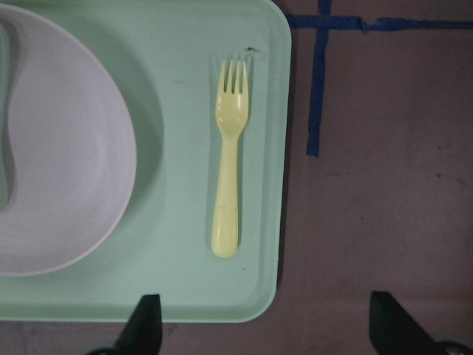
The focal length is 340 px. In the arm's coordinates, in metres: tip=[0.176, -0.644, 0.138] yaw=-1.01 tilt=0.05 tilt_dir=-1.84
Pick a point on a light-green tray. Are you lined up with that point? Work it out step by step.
Light-green tray: at (161, 48)
Going straight down, the gripper lands at: (248, 225)
Error right in the image ≈ -0.062 m
Error up in the image ≈ 0.143 m
Image right, in the arm's axes = (cos(yaw), sin(yaw)) = (cos(-1.01), sin(-1.01)) = (0.532, -0.847)
Image up, in the arm's axes = (-sin(yaw), cos(yaw)) = (0.847, 0.532)
Move = error right * image right + error up * image up = -0.062 * (0.532, -0.847) + 0.143 * (0.847, 0.532) = (0.088, 0.129) m
Target = tip + move = (0.176, -0.644) + (0.088, 0.129) = (0.264, -0.515) m
Length of the move = sqrt(0.088^2 + 0.129^2) = 0.156 m
Lined up (within 0.02 m)? 0.156 >= 0.02, so no
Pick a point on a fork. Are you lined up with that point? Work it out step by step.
Fork: at (232, 103)
Going straight down, the gripper lands at: (248, 225)
Error right in the image ≈ -0.010 m
Error up in the image ≈ 0.100 m
Image right, in the arm's axes = (cos(yaw), sin(yaw)) = (cos(-1.01), sin(-1.01)) = (0.532, -0.847)
Image up, in the arm's axes = (-sin(yaw), cos(yaw)) = (0.847, 0.532)
Move = error right * image right + error up * image up = -0.010 * (0.532, -0.847) + 0.100 * (0.847, 0.532) = (0.079, 0.062) m
Target = tip + move = (0.176, -0.644) + (0.079, 0.062) = (0.255, -0.582) m
Length of the move = sqrt(0.079^2 + 0.062^2) = 0.100 m
Lined up (within 0.02 m)? 0.100 >= 0.02, so no
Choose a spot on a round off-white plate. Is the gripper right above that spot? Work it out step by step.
Round off-white plate: at (72, 148)
Going straight down, the gripper lands at: (248, 225)
Error right in the image ≈ -0.136 m
Error up in the image ≈ 0.070 m
Image right, in the arm's axes = (cos(yaw), sin(yaw)) = (cos(-1.01), sin(-1.01)) = (0.532, -0.847)
Image up, in the arm's axes = (-sin(yaw), cos(yaw)) = (0.847, 0.532)
Move = error right * image right + error up * image up = -0.136 * (0.532, -0.847) + 0.070 * (0.847, 0.532) = (-0.013, 0.152) m
Target = tip + move = (0.176, -0.644) + (-0.013, 0.152) = (0.163, -0.492) m
Length of the move = sqrt((-0.013)^2 + 0.152^2) = 0.153 m
Lined up (within 0.02 m)? 0.153 >= 0.02, so no
